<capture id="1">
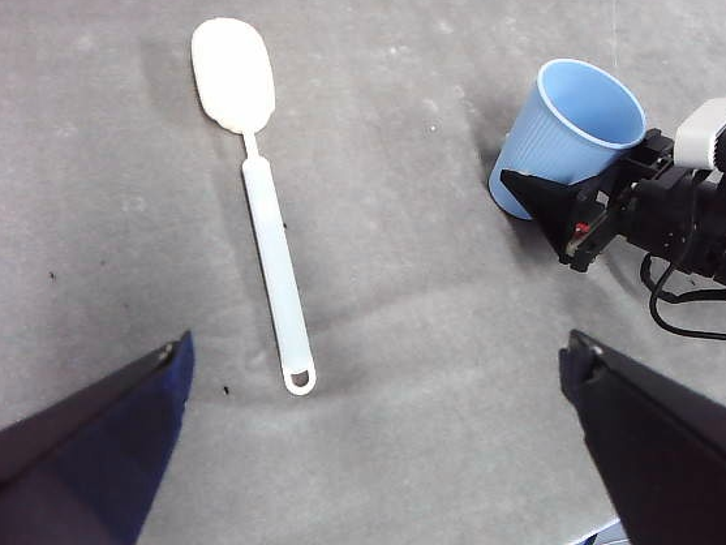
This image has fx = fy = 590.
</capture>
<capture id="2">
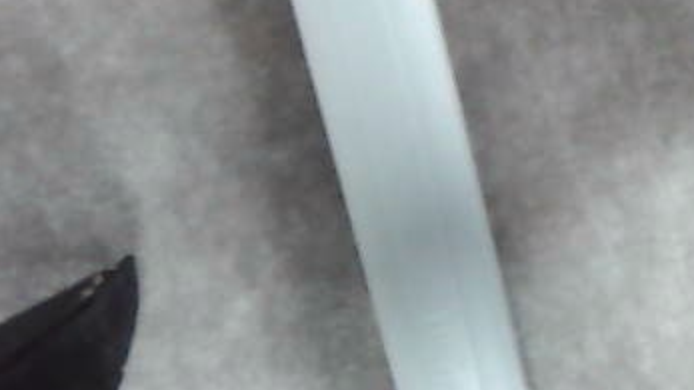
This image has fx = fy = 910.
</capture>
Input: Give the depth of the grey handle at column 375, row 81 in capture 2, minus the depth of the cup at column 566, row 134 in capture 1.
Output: -26.2 centimeters
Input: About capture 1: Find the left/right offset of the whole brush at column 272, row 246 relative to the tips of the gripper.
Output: left: 7.1 centimeters
